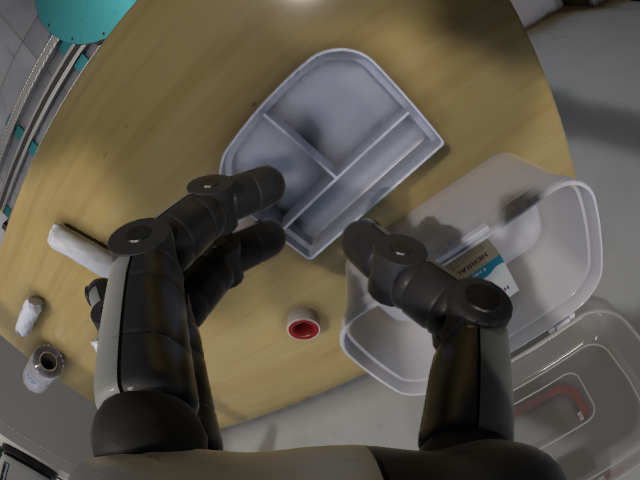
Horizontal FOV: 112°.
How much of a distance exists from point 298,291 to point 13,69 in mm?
1423

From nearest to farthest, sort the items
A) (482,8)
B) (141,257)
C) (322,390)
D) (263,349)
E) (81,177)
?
(141,257) → (482,8) → (81,177) → (263,349) → (322,390)

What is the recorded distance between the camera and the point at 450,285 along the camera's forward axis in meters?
0.096

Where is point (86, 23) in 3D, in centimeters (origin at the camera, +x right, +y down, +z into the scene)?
(-58.5, -54.2, 54.8)

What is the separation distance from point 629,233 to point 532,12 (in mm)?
986

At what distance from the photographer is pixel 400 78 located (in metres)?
0.208

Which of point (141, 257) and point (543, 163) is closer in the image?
point (141, 257)

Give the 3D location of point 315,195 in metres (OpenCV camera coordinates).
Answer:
(-0.003, -0.032, 0.235)

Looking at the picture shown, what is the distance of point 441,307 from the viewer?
94 millimetres

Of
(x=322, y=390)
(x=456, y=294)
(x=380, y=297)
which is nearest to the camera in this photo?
(x=456, y=294)

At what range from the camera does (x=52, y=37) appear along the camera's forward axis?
0.693 meters

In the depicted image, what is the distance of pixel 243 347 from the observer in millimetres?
358

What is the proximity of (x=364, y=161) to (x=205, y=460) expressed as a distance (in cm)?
23.0

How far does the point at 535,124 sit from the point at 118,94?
33.7 cm

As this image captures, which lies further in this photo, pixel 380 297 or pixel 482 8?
pixel 482 8

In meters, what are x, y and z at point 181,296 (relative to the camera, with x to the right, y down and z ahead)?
(-0.030, 0.012, 0.066)

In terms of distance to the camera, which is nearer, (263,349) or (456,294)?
(456,294)

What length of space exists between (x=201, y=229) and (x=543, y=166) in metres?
0.292

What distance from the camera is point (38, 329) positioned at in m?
0.347

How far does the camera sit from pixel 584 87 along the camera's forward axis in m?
0.450

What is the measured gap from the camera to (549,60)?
58.9cm

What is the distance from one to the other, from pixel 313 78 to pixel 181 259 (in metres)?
0.172

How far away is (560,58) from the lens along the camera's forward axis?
562 millimetres
